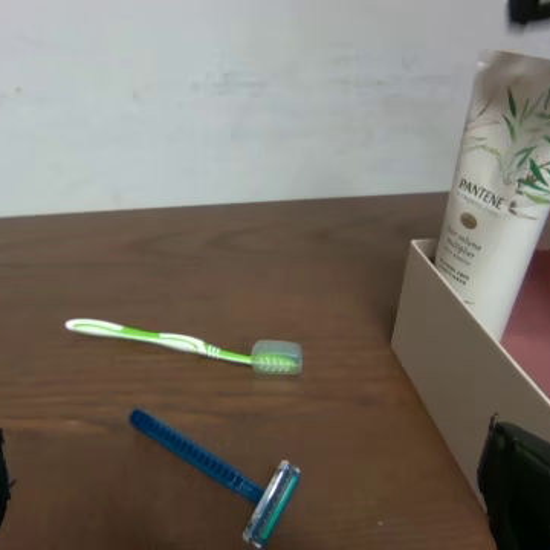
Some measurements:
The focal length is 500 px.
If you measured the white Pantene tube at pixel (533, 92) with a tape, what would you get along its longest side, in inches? My estimate is 5.1 inches.
